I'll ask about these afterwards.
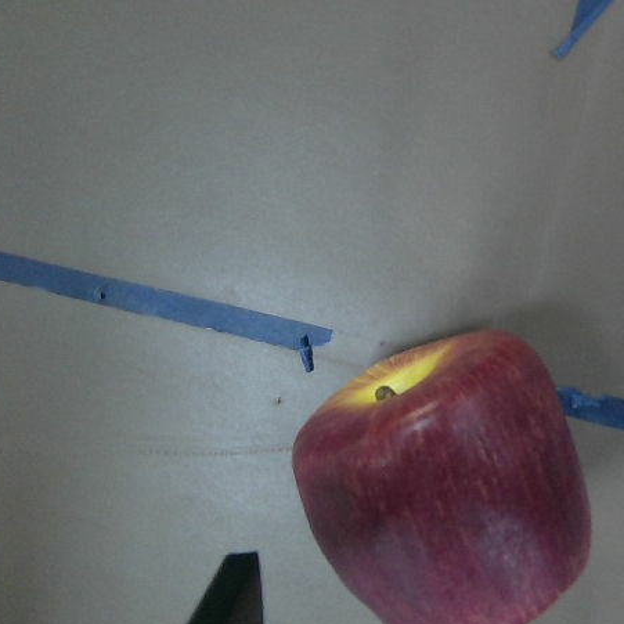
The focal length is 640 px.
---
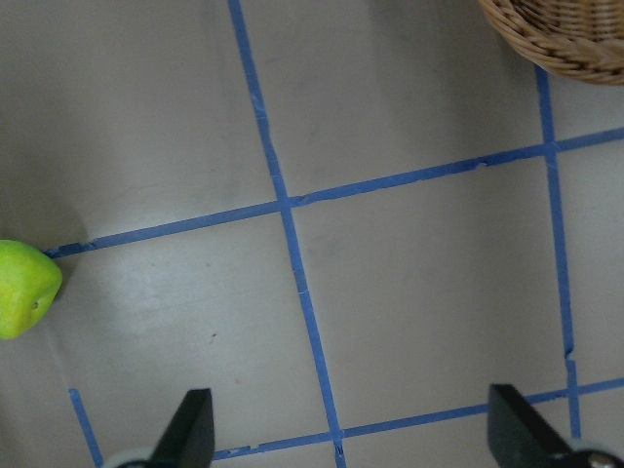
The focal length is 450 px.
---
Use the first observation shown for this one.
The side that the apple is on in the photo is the right.
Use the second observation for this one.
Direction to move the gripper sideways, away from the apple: right.
